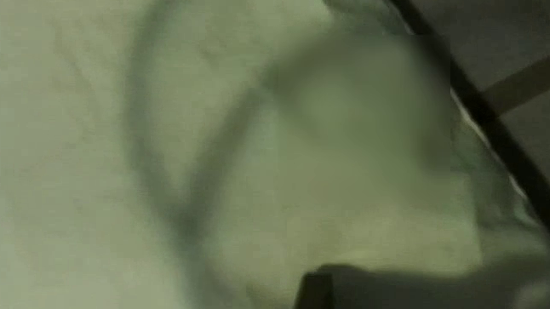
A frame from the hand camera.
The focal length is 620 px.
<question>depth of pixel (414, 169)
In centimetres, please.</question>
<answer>about 16.4 centimetres</answer>
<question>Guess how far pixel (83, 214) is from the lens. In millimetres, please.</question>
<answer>about 188 millimetres</answer>
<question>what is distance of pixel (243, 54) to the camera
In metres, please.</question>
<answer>about 0.177 metres</answer>
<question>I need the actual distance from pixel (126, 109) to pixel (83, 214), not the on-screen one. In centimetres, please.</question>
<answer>about 3.2 centimetres</answer>
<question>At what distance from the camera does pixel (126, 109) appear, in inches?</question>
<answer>about 7.3 inches</answer>
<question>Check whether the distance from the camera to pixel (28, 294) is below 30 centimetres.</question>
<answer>yep</answer>
